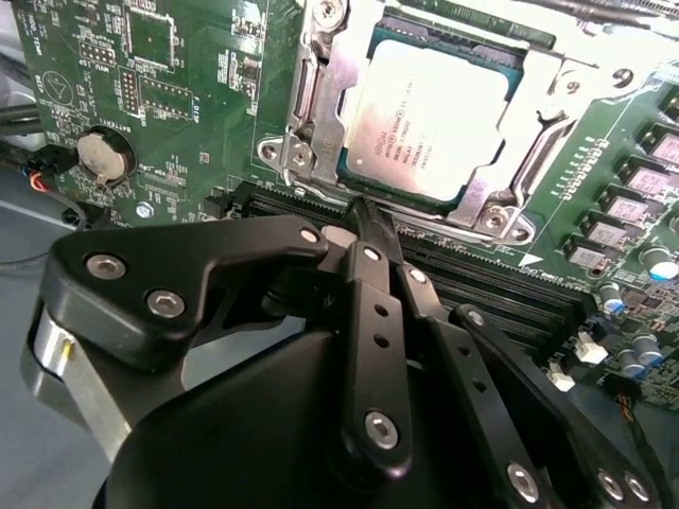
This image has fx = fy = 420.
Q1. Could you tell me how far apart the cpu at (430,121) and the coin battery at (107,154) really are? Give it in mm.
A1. 123 mm

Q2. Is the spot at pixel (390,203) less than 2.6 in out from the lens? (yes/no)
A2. no

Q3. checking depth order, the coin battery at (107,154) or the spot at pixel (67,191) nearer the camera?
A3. the coin battery at (107,154)

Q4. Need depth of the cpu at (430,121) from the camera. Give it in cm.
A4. 13 cm

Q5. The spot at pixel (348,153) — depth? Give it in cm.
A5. 14 cm

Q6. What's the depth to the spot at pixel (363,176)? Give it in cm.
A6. 14 cm

